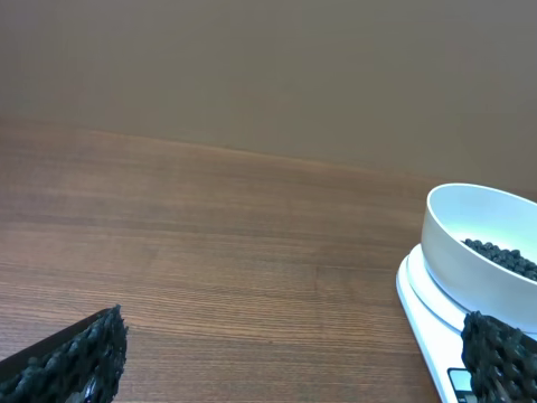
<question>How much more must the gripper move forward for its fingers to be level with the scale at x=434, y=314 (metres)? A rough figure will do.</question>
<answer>It's 0.17 m.</answer>
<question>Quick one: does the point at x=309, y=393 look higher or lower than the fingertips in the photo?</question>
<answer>In the photo, the point at x=309, y=393 appears lower than the fingertips.</answer>
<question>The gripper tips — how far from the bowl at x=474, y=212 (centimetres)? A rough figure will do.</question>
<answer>My estimate: 35 cm.</answer>
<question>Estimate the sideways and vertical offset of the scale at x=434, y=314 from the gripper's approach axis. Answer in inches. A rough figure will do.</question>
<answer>It's 5 in to the right and 6 in down.</answer>
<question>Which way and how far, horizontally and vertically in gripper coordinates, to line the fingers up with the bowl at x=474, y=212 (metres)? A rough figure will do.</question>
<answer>The sideways and vertical offset from the gripper's axis to the bowl at x=474, y=212 is 0.19 m to the right and 0.11 m down.</answer>
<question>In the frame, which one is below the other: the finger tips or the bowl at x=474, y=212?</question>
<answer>In the frame, the finger tips are below the bowl at x=474, y=212.</answer>
